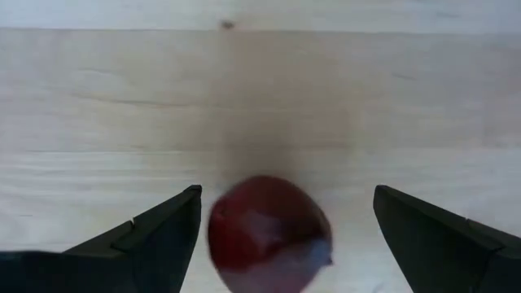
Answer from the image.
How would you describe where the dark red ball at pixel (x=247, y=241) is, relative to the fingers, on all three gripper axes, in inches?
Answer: left: 0.6 inches, down: 0.3 inches and back: 0.8 inches
